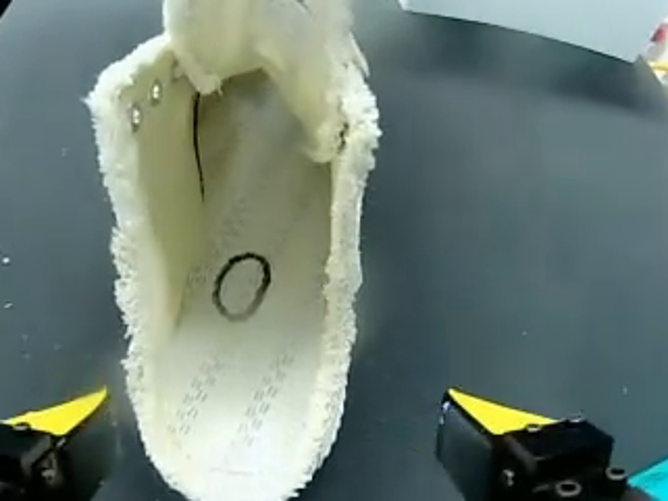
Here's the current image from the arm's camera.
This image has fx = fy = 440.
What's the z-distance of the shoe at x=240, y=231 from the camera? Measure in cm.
19.8 cm or so.
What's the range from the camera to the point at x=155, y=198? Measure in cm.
Around 14.2 cm.
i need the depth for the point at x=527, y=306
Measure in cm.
Looks like 21.7 cm.
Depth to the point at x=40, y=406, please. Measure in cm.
Depth: 15.4 cm.
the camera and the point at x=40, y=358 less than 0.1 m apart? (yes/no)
No
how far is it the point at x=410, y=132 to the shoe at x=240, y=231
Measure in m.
approx 0.125 m
